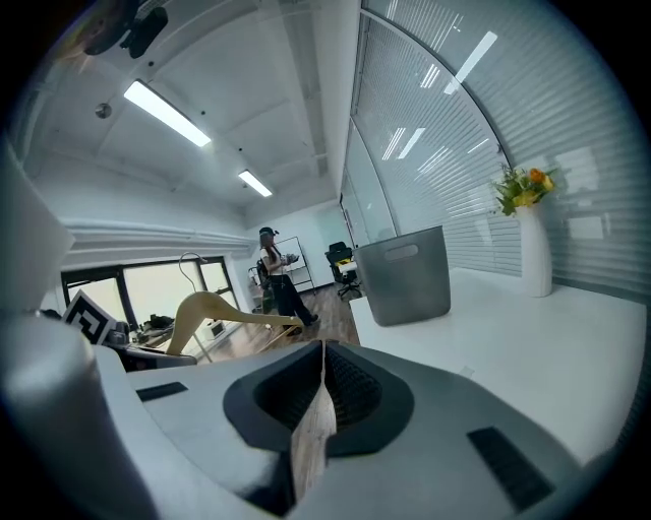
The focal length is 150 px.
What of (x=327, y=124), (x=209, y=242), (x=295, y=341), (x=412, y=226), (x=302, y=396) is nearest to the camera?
(x=302, y=396)

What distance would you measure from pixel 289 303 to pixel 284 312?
0.501ft

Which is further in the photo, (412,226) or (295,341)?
(295,341)

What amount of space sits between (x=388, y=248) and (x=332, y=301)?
298.4cm

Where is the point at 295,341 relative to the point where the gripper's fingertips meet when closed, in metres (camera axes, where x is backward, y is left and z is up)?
(-1.865, 0.391, -1.025)

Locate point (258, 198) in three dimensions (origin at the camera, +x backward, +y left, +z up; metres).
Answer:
(-4.520, 2.111, 2.108)

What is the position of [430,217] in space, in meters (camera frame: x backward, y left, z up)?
(-0.826, -0.662, 0.287)

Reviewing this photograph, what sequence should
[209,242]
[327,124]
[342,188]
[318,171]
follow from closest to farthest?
[327,124] < [209,242] < [342,188] < [318,171]

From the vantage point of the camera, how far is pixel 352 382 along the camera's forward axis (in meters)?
0.07

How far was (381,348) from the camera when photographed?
32.8cm

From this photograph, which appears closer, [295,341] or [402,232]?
[402,232]

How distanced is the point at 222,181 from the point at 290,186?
2.13 m

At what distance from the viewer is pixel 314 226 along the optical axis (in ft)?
14.90

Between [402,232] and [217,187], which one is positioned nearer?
[402,232]

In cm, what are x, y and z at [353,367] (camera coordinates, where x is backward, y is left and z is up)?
(-7.8, -1.7, -5.9)

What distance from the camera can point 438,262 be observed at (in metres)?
0.33

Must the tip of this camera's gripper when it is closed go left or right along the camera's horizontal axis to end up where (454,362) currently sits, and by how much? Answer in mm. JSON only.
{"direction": "right", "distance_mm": 245}

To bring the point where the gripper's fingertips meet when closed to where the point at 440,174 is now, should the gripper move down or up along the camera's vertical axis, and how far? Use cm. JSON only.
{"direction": "up", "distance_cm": 51.3}

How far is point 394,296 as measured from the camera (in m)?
0.38

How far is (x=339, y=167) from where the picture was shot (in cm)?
275.2

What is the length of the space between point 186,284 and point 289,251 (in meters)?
2.75

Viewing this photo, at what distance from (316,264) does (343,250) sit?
5.690 feet

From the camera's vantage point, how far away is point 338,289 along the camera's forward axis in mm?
3889

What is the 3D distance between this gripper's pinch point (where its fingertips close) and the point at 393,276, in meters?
0.32

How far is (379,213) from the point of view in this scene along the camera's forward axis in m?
1.63

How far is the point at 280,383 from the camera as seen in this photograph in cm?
6.7

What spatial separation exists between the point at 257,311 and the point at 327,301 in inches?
81.17
